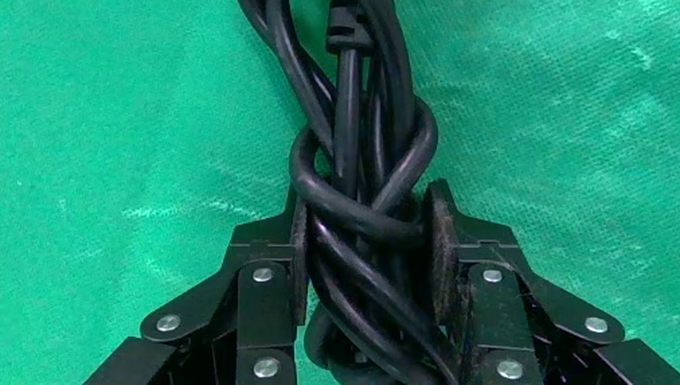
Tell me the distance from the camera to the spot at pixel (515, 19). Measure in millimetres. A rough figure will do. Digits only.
156

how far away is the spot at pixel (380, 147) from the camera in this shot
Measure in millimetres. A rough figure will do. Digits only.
144

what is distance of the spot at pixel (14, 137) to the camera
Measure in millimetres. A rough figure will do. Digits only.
158

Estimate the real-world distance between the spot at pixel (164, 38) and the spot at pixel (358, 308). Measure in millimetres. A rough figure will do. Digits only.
85

